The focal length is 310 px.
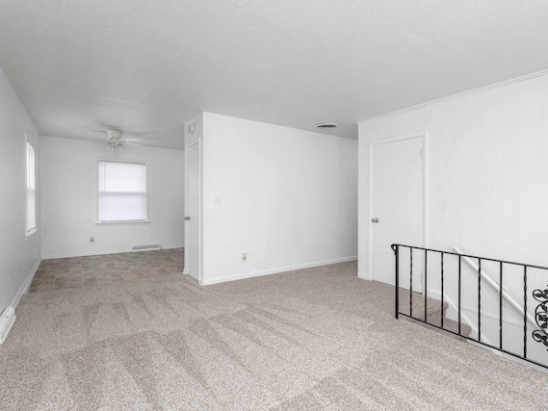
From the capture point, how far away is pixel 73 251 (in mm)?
6585

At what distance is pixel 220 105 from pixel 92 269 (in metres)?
3.66

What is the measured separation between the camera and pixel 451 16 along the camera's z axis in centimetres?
205

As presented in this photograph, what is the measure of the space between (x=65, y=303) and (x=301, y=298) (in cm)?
269

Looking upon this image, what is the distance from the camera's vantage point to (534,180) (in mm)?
2957

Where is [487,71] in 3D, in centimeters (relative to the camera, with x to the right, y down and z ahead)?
(198, -124, 287)

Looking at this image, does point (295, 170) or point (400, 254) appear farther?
point (295, 170)

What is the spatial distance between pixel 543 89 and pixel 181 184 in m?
6.83

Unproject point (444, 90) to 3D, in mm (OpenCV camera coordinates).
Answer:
(1859, -1249, 3388)

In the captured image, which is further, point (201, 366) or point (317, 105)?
point (317, 105)

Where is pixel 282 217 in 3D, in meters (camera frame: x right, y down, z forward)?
(0.15, 0.19, 5.17)

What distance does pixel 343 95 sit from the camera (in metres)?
3.60

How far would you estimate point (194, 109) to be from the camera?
4.23 metres

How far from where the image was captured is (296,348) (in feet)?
8.10

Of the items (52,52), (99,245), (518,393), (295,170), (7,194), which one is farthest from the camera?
(99,245)

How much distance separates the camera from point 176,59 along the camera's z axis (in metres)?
2.72

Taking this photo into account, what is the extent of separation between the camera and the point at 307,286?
14.0 ft

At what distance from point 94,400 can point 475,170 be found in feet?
12.8

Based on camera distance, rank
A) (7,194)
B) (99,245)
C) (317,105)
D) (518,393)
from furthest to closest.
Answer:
(99,245) → (317,105) → (7,194) → (518,393)

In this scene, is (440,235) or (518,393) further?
(440,235)

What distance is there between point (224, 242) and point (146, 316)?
5.30ft

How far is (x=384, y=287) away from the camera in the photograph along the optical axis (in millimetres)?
4186

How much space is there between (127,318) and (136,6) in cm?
270
